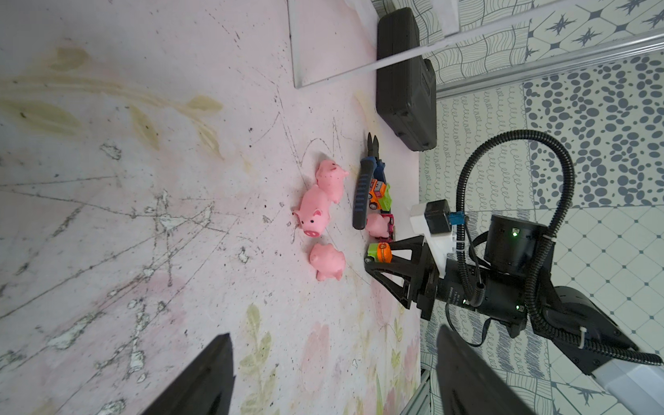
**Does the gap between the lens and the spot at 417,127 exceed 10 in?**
yes

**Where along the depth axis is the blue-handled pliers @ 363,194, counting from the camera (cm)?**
39.3 cm

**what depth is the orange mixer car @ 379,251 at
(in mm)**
412 mm

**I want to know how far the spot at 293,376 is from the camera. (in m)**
0.276 m

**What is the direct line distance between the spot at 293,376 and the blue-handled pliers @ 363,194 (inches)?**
8.8 in

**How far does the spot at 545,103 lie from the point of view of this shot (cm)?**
67.3 cm

